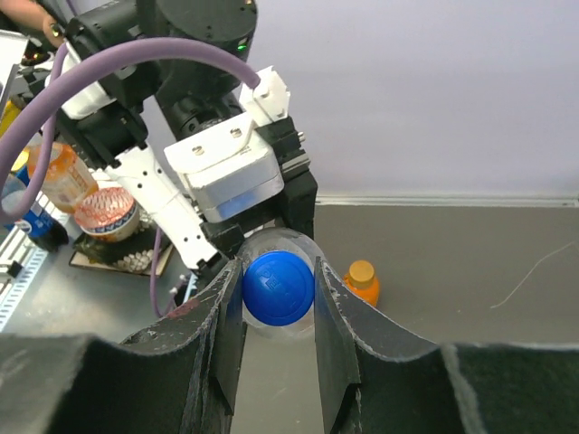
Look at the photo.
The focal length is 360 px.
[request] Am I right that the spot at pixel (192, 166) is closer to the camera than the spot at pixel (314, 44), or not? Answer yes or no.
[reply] yes
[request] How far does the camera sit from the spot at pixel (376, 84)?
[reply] 64.3cm
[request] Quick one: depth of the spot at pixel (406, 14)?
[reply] 54.8cm
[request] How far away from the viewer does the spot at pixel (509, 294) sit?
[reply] 63.1cm
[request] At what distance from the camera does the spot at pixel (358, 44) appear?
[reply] 59.2cm
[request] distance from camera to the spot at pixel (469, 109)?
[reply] 66.5cm
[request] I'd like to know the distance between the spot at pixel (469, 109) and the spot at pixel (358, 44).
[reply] 25.2cm
